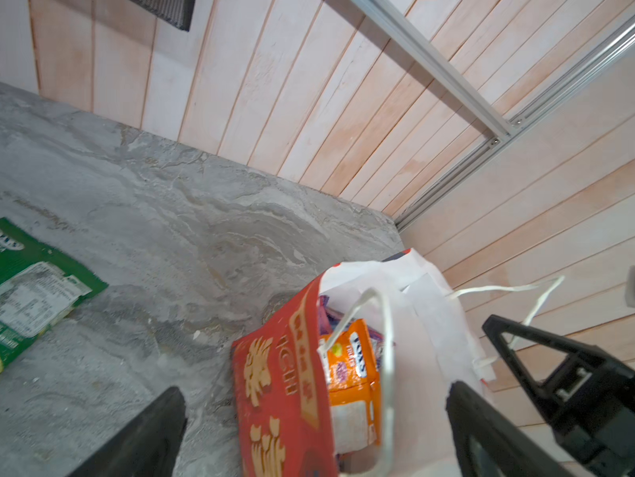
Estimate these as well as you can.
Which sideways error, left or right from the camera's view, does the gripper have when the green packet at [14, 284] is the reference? Right.
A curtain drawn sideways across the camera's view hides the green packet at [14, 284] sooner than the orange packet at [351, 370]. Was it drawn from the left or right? Left.
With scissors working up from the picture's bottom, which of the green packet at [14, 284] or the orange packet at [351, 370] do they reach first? The orange packet.
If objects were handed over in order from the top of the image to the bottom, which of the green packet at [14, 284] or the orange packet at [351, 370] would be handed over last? The orange packet.
